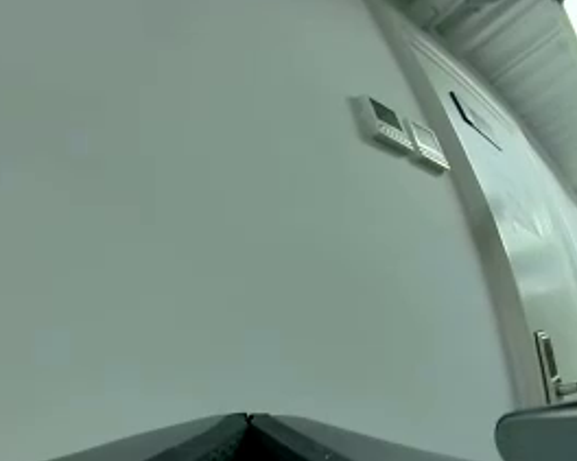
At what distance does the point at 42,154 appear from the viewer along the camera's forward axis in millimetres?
193

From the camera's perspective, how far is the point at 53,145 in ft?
0.660

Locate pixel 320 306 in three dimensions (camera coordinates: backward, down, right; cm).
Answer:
(-28.1, 6.6, 2.8)

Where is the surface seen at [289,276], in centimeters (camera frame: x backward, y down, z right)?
(-27.5, 3.9, 0.1)

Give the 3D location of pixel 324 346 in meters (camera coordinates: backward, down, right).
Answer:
(-0.265, 0.096, 0.031)

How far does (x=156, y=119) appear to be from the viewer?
26.5 cm

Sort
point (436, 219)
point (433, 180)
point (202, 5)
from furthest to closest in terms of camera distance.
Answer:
point (433, 180)
point (436, 219)
point (202, 5)

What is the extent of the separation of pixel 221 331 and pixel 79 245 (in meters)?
0.112

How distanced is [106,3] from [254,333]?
379 millimetres

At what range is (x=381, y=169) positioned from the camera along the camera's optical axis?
45.3 centimetres

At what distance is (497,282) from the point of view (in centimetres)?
53.6

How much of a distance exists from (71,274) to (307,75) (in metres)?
0.405

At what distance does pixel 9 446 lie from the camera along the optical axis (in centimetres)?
11.5

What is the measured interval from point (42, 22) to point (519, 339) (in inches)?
30.81

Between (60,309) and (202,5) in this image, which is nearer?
(60,309)

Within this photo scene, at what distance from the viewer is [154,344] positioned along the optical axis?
18.8cm

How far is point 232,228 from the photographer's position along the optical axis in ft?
0.859

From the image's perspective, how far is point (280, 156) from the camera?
1.105 feet

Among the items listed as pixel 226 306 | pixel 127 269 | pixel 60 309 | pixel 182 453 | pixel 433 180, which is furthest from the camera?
pixel 433 180

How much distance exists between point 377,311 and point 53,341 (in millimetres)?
281

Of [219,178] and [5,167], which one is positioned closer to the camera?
[5,167]

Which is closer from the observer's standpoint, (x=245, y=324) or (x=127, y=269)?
(x=127, y=269)

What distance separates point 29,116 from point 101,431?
0.742 feet
